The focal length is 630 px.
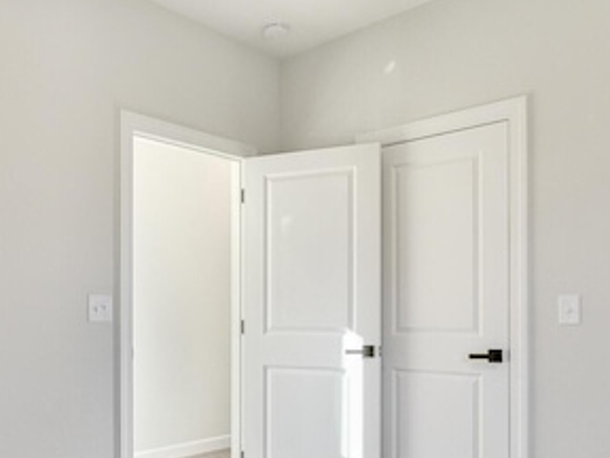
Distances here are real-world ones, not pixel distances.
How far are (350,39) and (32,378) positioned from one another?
249 cm

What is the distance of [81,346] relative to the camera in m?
2.76

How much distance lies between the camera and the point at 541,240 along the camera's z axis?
2947mm

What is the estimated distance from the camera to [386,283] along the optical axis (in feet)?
11.2

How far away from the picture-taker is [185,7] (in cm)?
337

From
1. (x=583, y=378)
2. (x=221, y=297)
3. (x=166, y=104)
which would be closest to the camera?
(x=583, y=378)

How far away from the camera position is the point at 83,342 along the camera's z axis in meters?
2.77

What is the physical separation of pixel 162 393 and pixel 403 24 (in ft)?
9.88

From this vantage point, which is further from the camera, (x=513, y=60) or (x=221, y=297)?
(x=221, y=297)

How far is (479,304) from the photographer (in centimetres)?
310

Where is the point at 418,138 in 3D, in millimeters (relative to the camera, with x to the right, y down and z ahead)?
(563, -441, 3414)

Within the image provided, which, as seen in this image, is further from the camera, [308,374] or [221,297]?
[221,297]

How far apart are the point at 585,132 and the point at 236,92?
1845 mm

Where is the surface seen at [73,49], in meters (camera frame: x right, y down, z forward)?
(-1.06, -0.80, 2.91)

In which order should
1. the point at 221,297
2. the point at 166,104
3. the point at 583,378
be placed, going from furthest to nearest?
the point at 221,297, the point at 166,104, the point at 583,378

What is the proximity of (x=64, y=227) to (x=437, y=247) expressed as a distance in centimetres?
181

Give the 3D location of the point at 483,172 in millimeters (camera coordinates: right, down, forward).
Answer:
(832, -246, 3164)

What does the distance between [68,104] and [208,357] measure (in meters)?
2.75

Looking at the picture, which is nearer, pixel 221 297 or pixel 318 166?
pixel 318 166

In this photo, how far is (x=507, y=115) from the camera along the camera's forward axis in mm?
3101

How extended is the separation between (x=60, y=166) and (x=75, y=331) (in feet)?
2.42

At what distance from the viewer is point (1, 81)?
103 inches

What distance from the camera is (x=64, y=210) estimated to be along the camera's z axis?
2.77 meters
